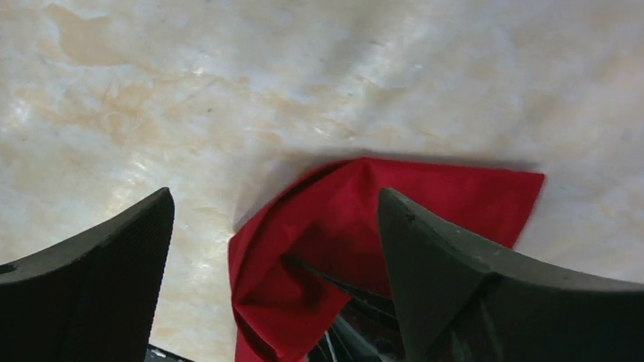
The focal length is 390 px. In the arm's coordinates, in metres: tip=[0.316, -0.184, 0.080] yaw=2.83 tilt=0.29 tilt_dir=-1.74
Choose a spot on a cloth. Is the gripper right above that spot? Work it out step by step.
Cloth: at (314, 226)
Spot straight below the gripper: (280, 116)
Gap right in the image ≈ 0.023 m
Gap up in the image ≈ -0.077 m
Image right, in the arm's axes = (cos(yaw), sin(yaw)) = (cos(2.83), sin(2.83)) = (-0.952, 0.307)
Image up, in the arm's axes = (-sin(yaw), cos(yaw)) = (-0.307, -0.952)
Move = gap right × image right + gap up × image up = 0.023 × (-0.952, 0.307) + (-0.077) × (-0.307, -0.952) = (0.002, 0.080) m
Goal = tip + move = (0.316, -0.184) + (0.002, 0.080) = (0.318, -0.104) m
Length of the move = √(0.002² + 0.080²) = 0.080 m
Lined up (within 0.02 m)? 0.080 ≥ 0.02, so no
